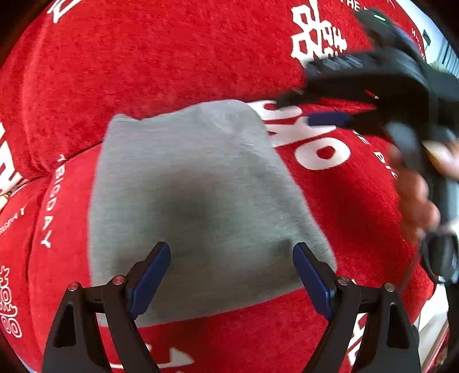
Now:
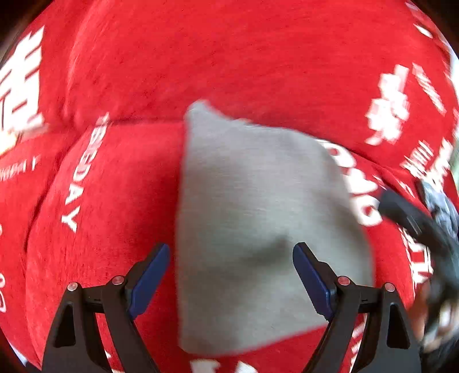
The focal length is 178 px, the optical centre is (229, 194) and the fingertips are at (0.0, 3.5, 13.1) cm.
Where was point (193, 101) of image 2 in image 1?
[113, 116]
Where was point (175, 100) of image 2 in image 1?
[101, 122]
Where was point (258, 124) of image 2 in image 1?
[171, 112]
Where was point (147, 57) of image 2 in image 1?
[67, 99]
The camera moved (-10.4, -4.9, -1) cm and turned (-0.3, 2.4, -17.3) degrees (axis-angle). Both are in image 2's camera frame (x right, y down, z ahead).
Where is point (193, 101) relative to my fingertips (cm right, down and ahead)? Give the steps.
Same point in image 1: (113, 116)
Lens distortion: too large to triangulate
Depth by eye ≈ 23.4 cm
Right of the camera ≈ -5.4 cm
Down from the camera ≈ -13.7 cm
Offset = (right, down, depth) - fingertips = (-5.4, -13.7, 23.4) - (0.0, 3.5, 13.1) = (-5.4, -17.2, 10.3) cm
Between the fingers? no
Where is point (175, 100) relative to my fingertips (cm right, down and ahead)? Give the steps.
Same point in image 1: (101, 122)
Lens distortion: too large to triangulate
Depth by eye ≈ 23.0 cm
Right of the camera ≈ -8.1 cm
Down from the camera ≈ -13.9 cm
Offset = (right, down, depth) - fingertips = (-8.1, -13.9, 23.0) - (0.0, 3.5, 13.1) = (-8.1, -17.4, 9.9) cm
Between the fingers? no
